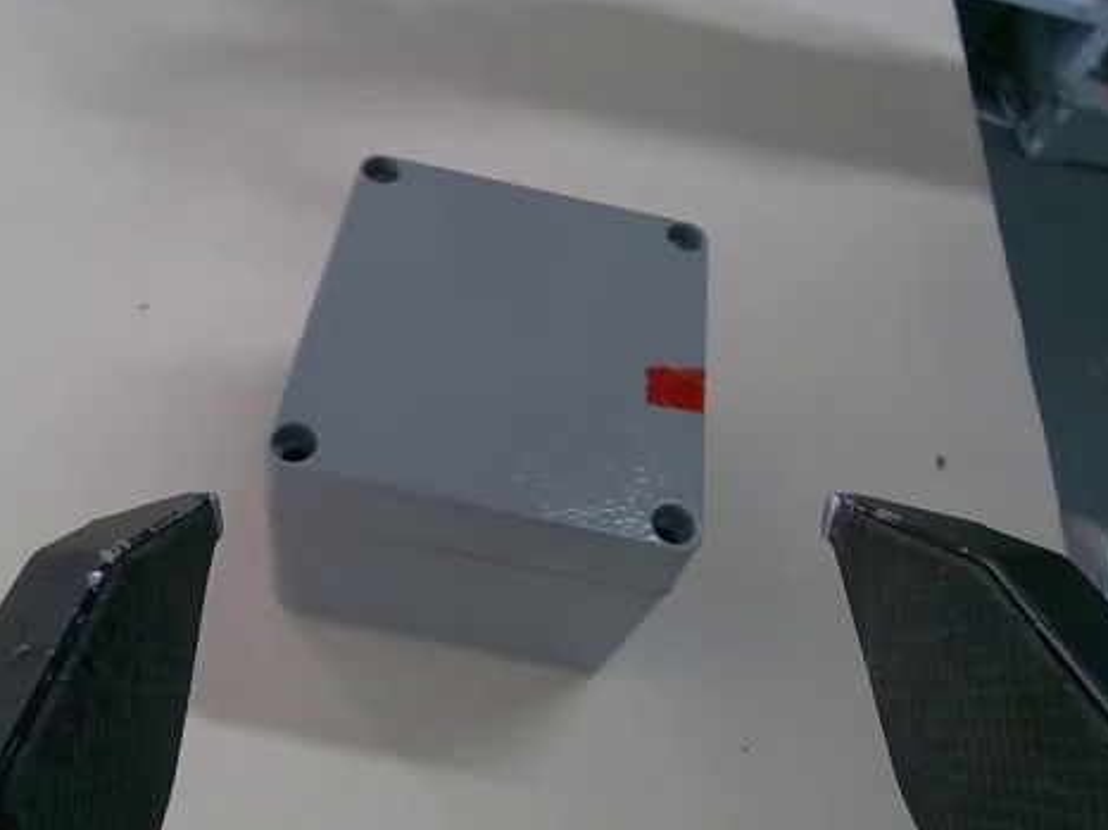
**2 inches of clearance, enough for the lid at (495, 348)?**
no

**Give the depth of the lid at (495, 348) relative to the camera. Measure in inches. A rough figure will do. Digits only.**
6

